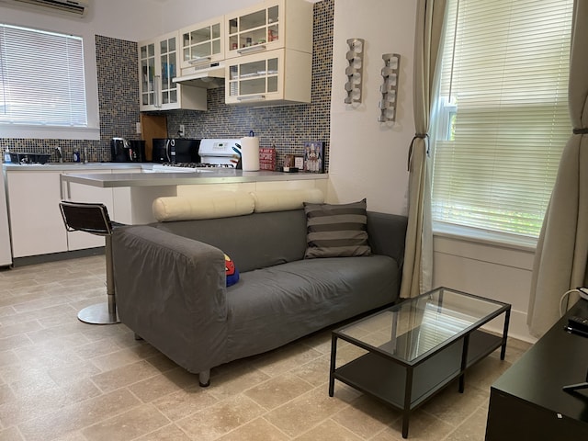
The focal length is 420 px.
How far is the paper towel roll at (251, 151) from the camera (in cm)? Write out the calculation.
Opposite edges: (249, 136), (250, 171)
True span: about 32.8 cm
Span in pixels = sqrt((250 - 249)^2 + (171 - 136)^2) = 35 px
Depth = focal length * true span / span in pixels = 420 * 32.8 / 35 = 393.6 cm
